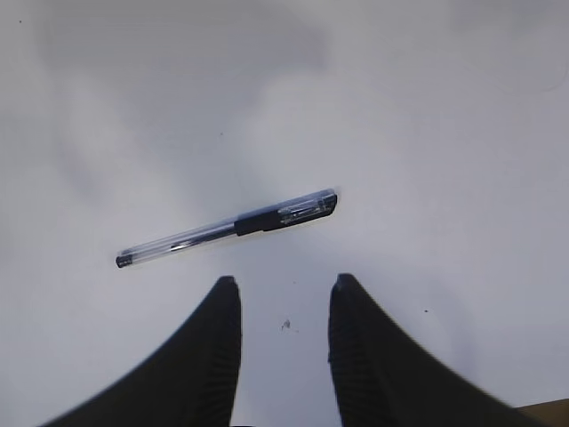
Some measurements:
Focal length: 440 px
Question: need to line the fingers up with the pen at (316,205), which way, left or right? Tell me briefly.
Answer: Hmm, right.

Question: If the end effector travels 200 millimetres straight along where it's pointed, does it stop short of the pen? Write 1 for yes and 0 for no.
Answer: 0

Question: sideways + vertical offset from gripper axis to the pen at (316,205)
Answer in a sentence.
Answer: It's 25 millimetres right and 46 millimetres down in the gripper's frame.

